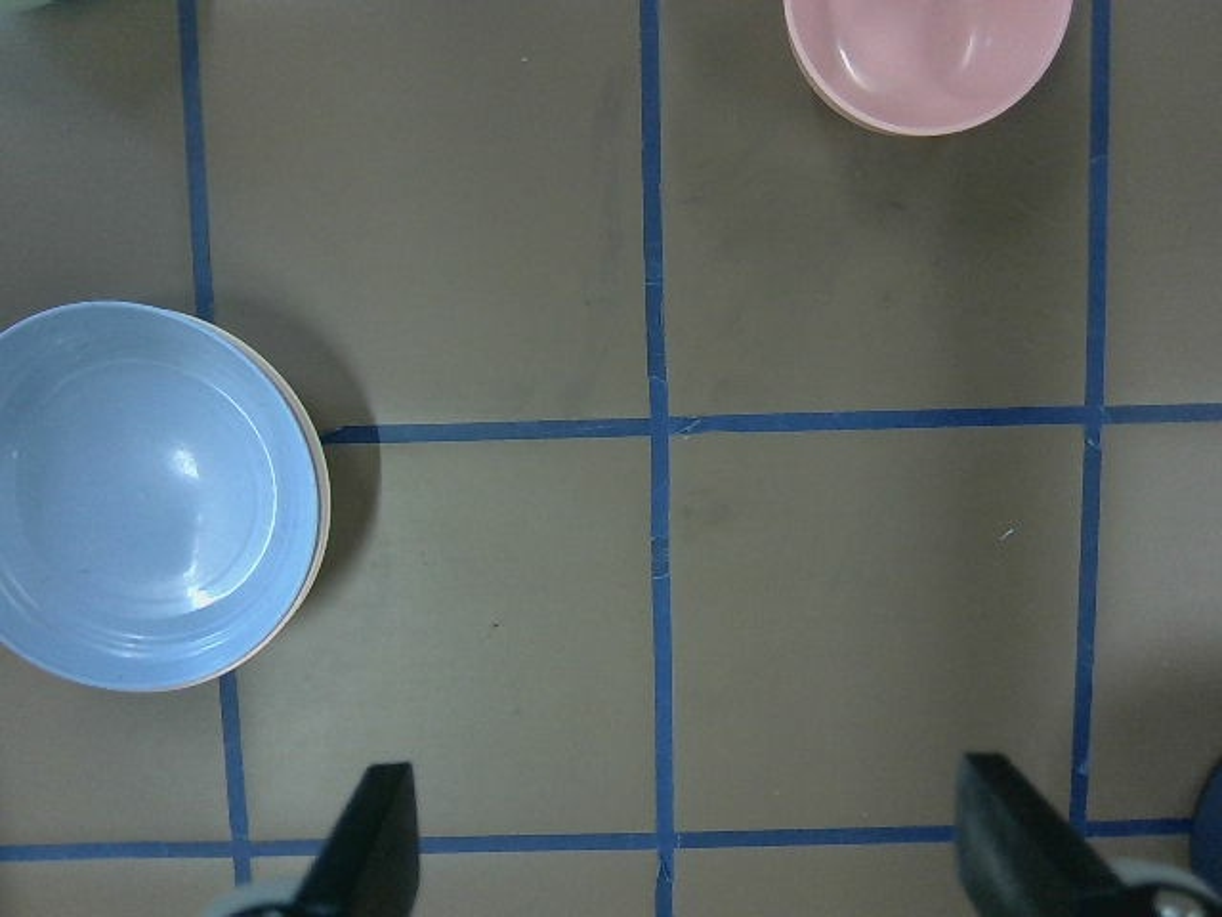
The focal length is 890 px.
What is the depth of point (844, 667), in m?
0.501
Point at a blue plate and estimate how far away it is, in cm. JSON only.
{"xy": [142, 491], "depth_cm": 48.9}
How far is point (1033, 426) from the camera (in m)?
0.482
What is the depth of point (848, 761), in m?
0.507
